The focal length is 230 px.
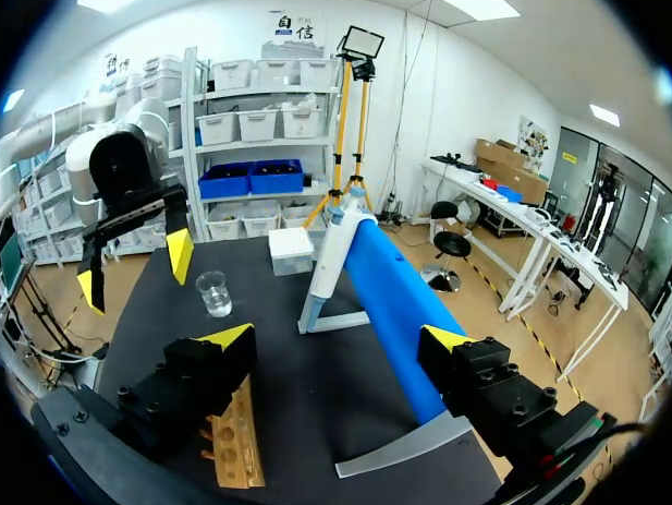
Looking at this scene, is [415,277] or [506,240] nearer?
[415,277]

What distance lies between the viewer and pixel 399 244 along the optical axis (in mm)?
2258

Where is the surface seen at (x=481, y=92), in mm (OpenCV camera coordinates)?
(1989, -2174, 2082)

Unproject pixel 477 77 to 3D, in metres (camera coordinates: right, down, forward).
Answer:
(1.891, -2.321, 1.956)

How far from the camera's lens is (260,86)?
4.291ft

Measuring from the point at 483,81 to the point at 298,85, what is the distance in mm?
2615

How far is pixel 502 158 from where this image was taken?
7.684 feet

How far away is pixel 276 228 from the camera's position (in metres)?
1.862

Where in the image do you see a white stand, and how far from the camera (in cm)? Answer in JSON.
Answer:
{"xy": [332, 255], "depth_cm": 26.7}

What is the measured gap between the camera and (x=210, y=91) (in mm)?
1352

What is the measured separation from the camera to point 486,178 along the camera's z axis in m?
1.771

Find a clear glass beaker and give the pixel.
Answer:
[215, 291]

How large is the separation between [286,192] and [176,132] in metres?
1.106

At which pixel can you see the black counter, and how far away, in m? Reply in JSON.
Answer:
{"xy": [291, 374], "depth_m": 0.354}

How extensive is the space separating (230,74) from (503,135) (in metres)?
3.689

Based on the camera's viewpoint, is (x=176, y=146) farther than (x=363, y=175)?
No

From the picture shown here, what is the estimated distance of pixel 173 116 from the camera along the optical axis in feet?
4.779

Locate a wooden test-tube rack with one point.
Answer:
[237,441]

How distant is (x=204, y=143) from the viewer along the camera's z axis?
1.374m

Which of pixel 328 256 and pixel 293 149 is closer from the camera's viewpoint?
pixel 328 256
